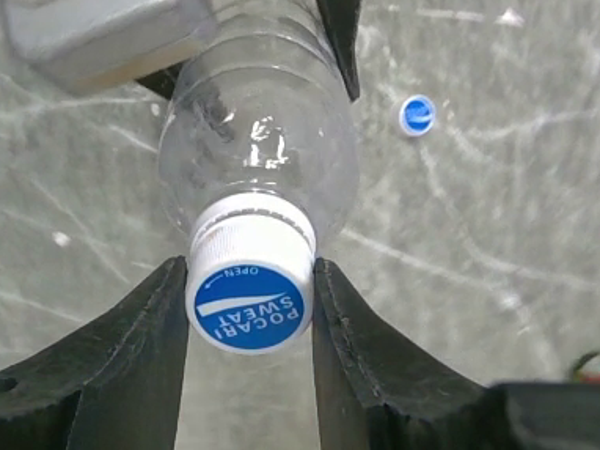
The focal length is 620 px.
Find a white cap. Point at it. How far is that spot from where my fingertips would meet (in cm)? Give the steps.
Where the fingertips would meet: pixel (248, 274), depth ≈ 14.9 cm
White cap: pixel (250, 288), depth ≈ 13.5 cm
Forward = object depth − fingertip depth = 13.5 − 14.9 = -1.4 cm
Right of the fingertips ≈ 0.1 cm
Down from the fingertips ≈ 0.1 cm
Total distance = √(forward² + right² + down²) = √((-1.4)² + 0.1² + 0.1²) = 1.4 cm
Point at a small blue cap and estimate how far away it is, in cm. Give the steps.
Pixel: (418, 114)
Edges: (417, 95), (417, 136)
Apparent size = 136 − 95 = 41 px
Real size ≈ 3.1 cm
Depth = focal length × real size ÷ apparent size = 620 × 3.1 ÷ 41 = 46.9 cm
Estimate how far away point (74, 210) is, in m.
0.411
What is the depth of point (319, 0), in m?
0.221
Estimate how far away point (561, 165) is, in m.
0.525
